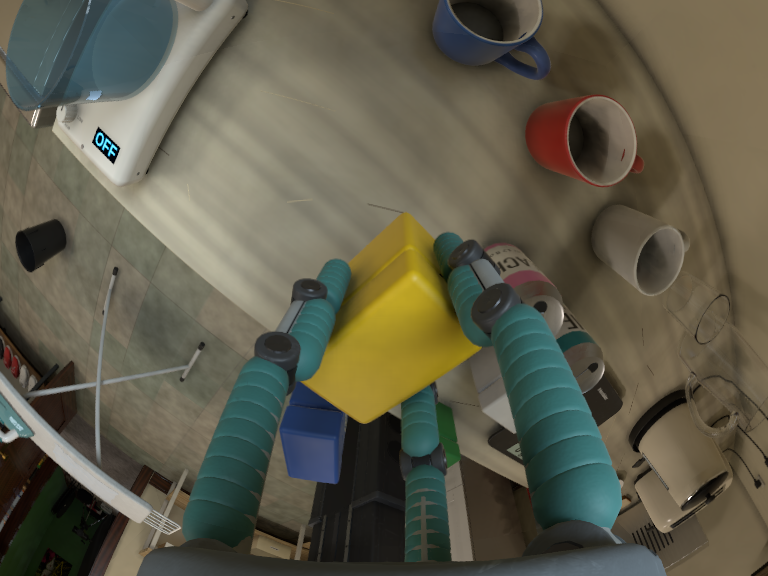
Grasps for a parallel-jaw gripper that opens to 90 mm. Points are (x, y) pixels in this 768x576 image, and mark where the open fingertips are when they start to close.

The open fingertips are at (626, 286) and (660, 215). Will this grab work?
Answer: Yes

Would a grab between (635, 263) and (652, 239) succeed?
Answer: No

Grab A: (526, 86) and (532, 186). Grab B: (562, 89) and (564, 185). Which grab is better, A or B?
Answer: B

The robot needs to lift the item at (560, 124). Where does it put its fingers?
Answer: [[583, 91], [583, 186]]

